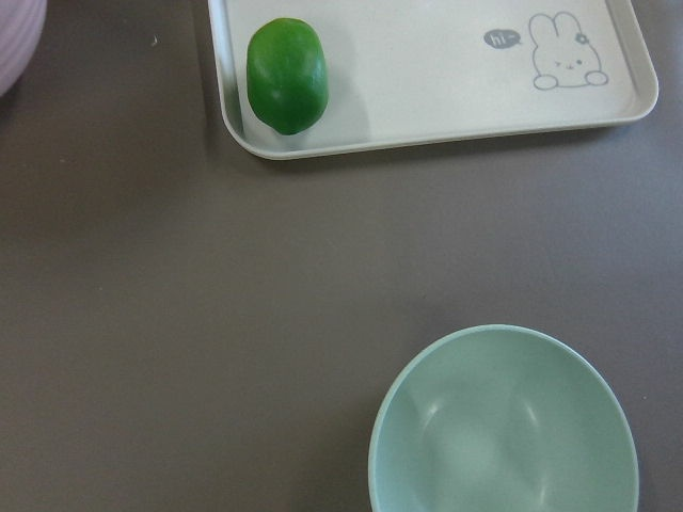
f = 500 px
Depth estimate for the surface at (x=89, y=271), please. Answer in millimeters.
Roughly 281 mm.
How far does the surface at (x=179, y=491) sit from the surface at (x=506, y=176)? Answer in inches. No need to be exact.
It's about 11 in.
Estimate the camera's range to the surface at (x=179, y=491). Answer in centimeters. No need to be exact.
About 26 cm.
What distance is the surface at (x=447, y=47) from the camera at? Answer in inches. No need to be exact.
The surface at (x=447, y=47) sits about 14 in away.
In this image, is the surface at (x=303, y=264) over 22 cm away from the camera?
yes
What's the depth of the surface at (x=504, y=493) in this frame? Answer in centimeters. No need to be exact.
That's 28 cm.
